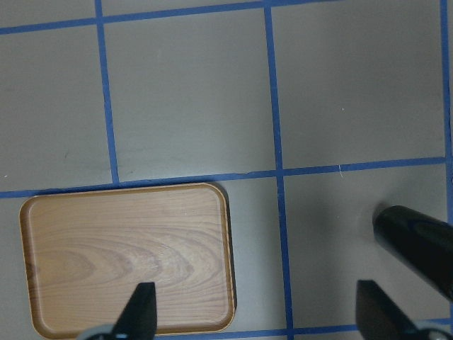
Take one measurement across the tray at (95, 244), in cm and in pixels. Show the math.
True size ≈ 31.4 cm
Opposite edges: (26, 270), (231, 255)
Size in pixels = √((231 - 26)² + (270 - 255)²) = 206 px
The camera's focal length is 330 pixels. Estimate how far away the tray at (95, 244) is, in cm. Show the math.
Distance = focal length · true size / size in pixels = 330 · 31.4 / 206 = 50.3 cm
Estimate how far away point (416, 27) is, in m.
0.46
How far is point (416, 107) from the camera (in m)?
0.47
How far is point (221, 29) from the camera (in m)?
0.47
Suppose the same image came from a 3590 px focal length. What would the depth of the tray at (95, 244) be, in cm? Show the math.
Distance = focal length · true size / size in pixels = 3590 · 31.4 / 206 = 547.2 cm
